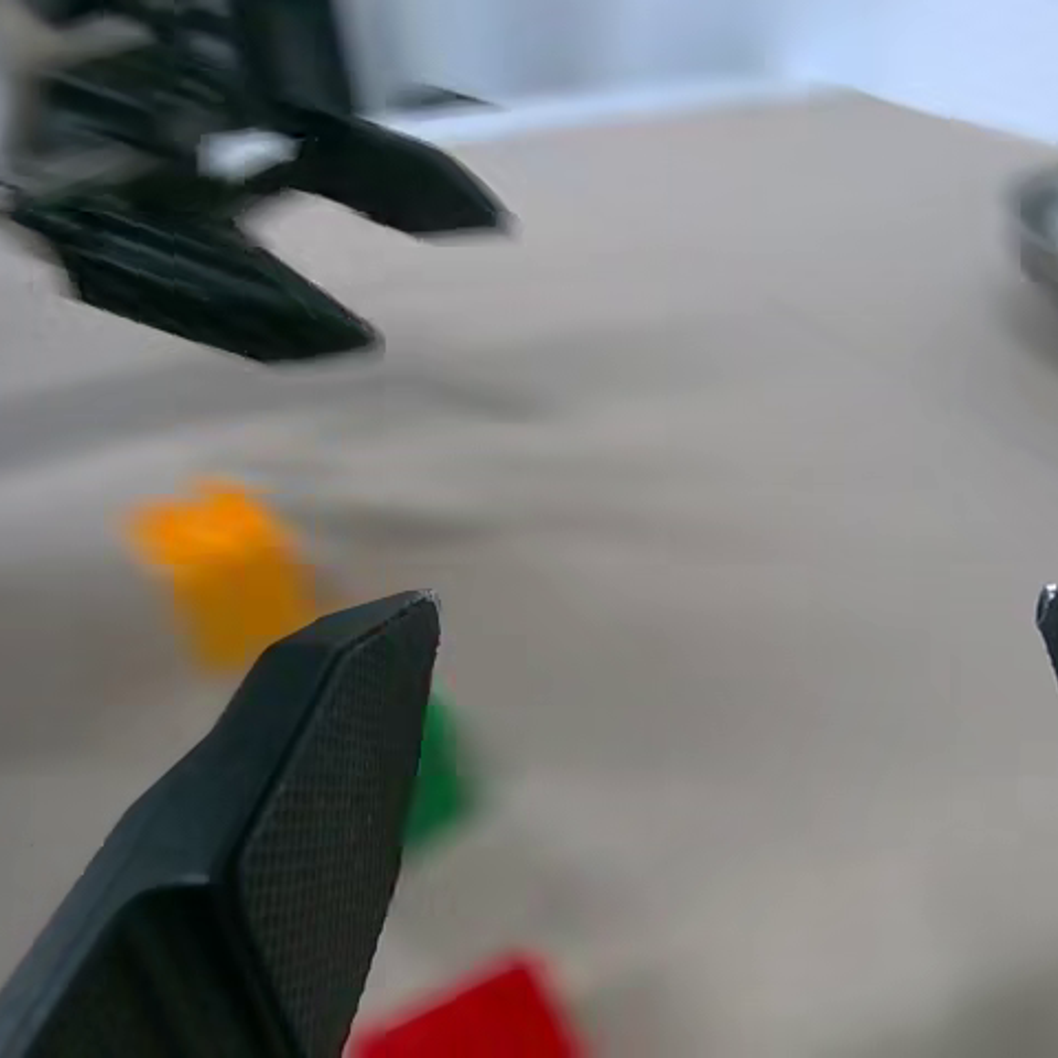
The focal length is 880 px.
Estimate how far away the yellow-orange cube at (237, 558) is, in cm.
20.4
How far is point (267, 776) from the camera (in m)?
0.061
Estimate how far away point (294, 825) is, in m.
0.063
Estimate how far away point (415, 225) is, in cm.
26.5
